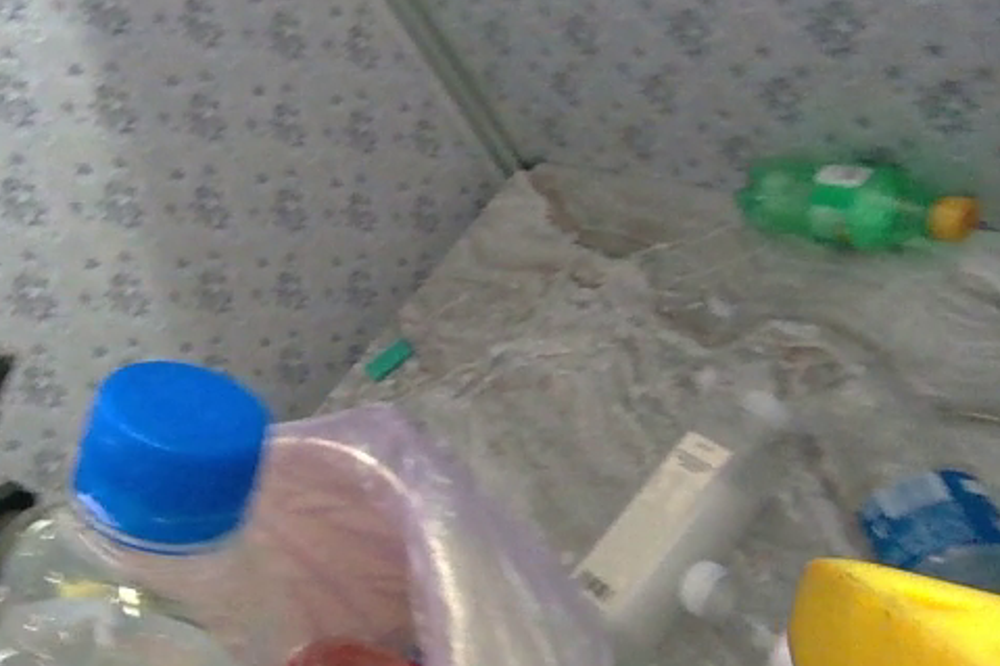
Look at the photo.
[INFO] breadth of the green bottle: 6.6 cm
